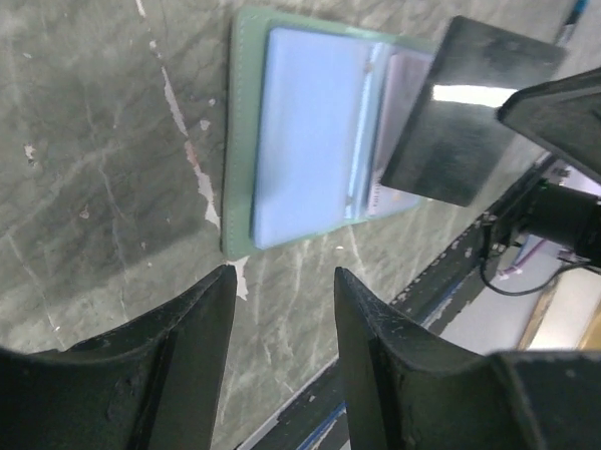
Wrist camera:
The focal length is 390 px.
Depth estimate for the point at (233, 33), please. (in m) Just the number.

0.146

Guess how far the point at (443, 380) is from the lens. (in m) Just the number.

0.042

What's the range from the camera to the point at (244, 394) (m)? Just the number.

0.229

Of the two, the point at (62, 239) and the point at (542, 272), which one is farther back?

point at (542, 272)

Please tell me whether the point at (44, 95) or the point at (556, 235) is farther from the camera.

point at (556, 235)

What's the distance between the point at (233, 33) and the point at (556, 235) (m)? Just the number.

0.414

I want to know how far the point at (62, 239) is from the point at (244, 394). (in m) Just the number.

0.144

